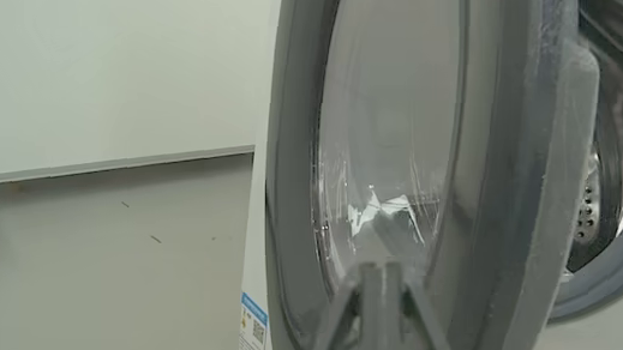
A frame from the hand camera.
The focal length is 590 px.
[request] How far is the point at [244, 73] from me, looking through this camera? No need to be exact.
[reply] 50 in
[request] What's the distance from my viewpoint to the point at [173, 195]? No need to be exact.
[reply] 50 in
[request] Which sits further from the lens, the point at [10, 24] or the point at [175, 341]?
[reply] the point at [10, 24]
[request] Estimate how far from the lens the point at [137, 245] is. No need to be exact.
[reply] 42 in
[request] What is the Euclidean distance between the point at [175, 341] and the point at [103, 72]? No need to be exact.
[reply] 21 in
